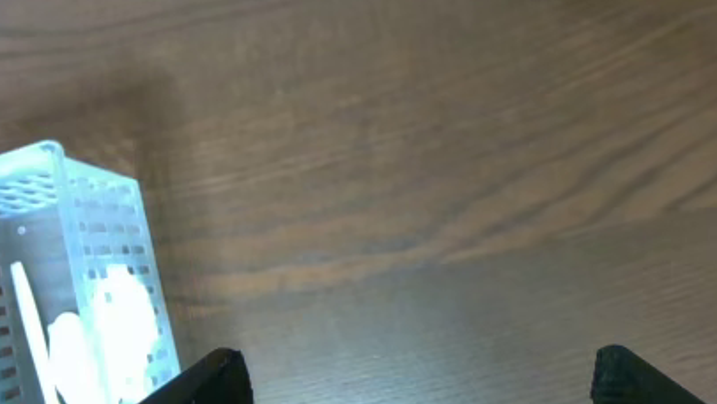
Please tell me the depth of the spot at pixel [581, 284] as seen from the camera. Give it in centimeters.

34.8 centimeters.

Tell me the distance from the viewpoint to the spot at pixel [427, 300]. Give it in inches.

14.4 inches.

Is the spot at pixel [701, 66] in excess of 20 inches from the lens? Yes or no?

No.

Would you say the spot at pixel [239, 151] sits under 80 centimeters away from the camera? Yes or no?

Yes.

